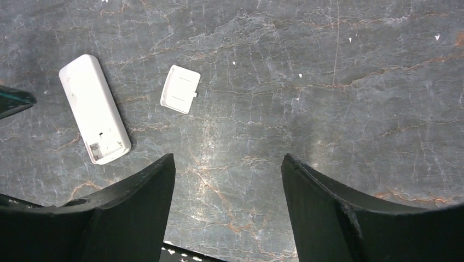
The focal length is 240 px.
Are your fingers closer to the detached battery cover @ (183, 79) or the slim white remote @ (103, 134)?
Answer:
the detached battery cover
